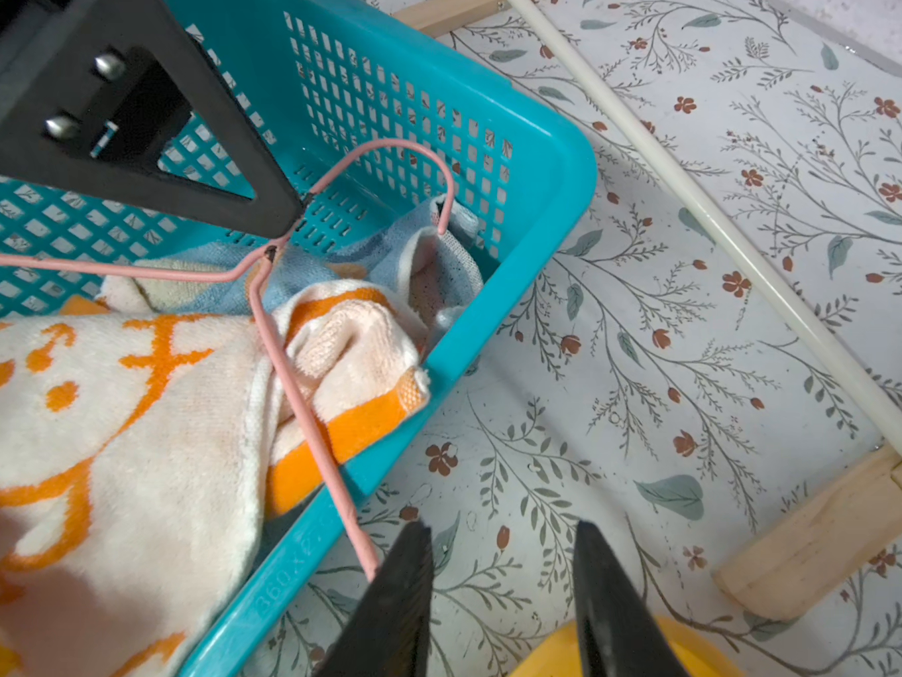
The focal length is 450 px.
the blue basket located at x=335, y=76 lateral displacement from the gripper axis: 10.1 cm left
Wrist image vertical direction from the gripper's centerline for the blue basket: up
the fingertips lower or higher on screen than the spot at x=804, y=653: higher
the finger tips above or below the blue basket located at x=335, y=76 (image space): below
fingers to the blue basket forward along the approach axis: 22.9 cm
